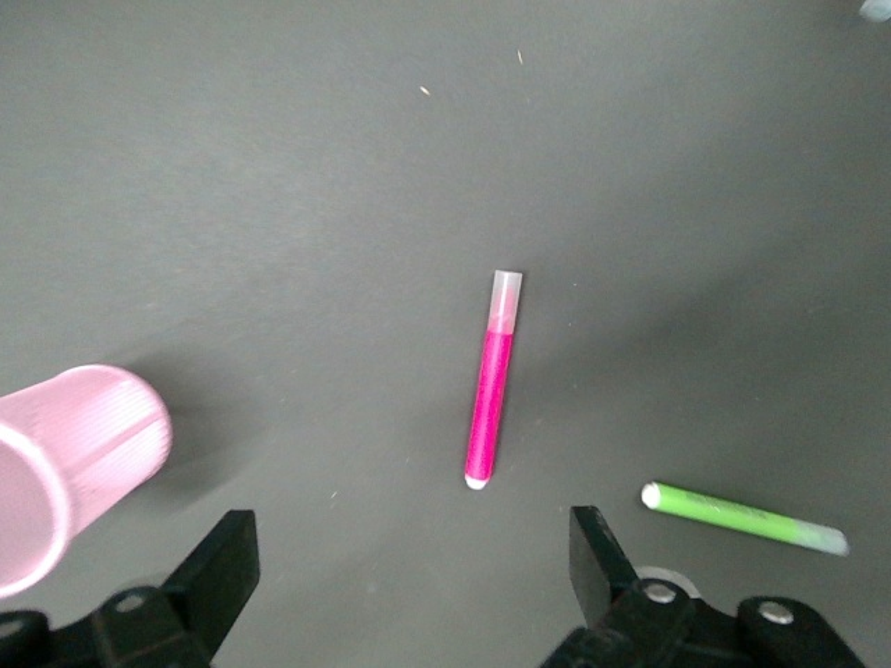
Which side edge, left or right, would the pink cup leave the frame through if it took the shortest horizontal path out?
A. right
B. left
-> B.
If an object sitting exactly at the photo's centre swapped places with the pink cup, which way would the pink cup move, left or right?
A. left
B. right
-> B.
